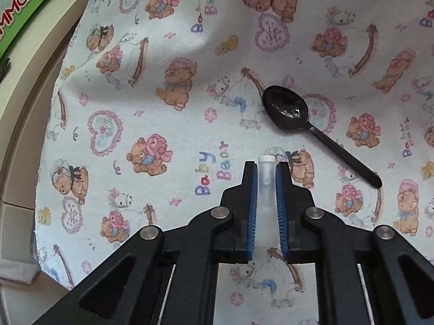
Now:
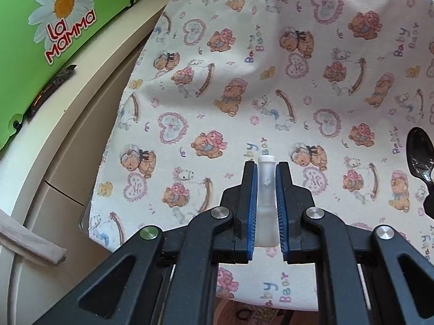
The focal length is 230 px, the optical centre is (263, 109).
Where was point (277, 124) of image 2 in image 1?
[244, 119]
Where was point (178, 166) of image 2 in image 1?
[113, 187]
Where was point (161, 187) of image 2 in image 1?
[97, 216]
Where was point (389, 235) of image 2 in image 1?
on the gripper
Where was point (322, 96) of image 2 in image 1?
[310, 77]
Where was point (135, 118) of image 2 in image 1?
[62, 122]
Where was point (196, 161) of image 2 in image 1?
[134, 181]
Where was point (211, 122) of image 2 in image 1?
[152, 122]
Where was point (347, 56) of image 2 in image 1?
[350, 20]
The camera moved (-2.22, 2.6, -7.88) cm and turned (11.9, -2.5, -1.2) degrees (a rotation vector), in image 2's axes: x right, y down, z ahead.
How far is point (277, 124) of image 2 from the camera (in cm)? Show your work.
In image 1: (244, 119)
Lens distortion: small
Without the rotation = (244, 119) rotated by (-11.9, 2.5, 1.2) degrees = (253, 168)
Shift in y = 168 - 124 = 44 px
Pixels from centre = 168 - 109 = 59 px
Depth = (focal length × move down - pixels from centre × move ahead) / shift = (230 × 2.6 - 59 × (-7.88)) / 44 = (598 - (-464.92)) / 44 = 1062.92 / 44 = 24.2 cm
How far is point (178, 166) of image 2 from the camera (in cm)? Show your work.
In image 1: (113, 187)
Lens distortion: too large to triangulate
Estimated depth ≈ 19.9 cm
